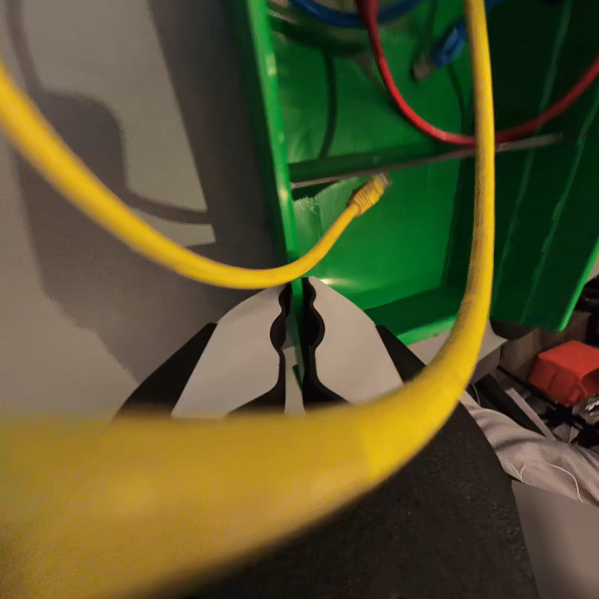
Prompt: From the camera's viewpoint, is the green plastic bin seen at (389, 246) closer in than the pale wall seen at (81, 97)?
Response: No

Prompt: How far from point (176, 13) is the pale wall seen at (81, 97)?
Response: Best guess: 67 millimetres.

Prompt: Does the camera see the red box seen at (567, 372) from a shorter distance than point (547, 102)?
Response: No

